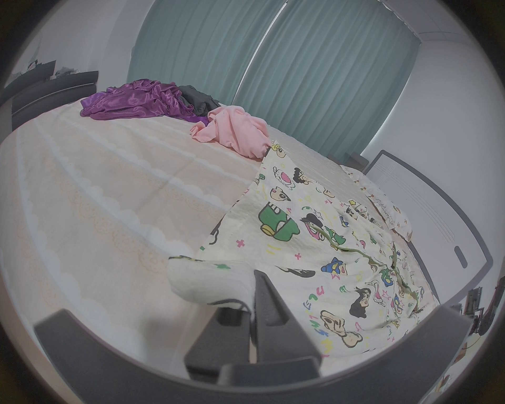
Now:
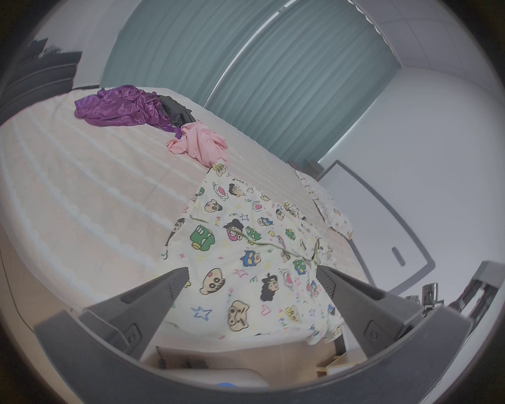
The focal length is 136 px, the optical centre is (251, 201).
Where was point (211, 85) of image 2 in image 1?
[235, 85]
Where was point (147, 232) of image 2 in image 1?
[136, 274]
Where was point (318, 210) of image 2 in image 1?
[375, 209]
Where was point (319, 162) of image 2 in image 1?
[361, 154]
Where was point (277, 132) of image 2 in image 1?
[313, 126]
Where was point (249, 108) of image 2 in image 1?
[279, 103]
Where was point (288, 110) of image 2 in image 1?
[321, 100]
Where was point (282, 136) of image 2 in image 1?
[319, 129]
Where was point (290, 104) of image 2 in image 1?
[322, 93]
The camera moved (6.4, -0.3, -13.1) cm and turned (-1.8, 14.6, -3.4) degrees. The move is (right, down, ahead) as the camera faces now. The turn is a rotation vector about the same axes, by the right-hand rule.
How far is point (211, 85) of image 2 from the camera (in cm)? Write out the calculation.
In image 1: (235, 85)
Lens distortion: too large to triangulate
Estimated depth ≈ 117.4 cm
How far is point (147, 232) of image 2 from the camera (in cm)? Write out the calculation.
In image 1: (136, 274)
Lens distortion: too large to triangulate
Estimated depth ≈ 18.2 cm
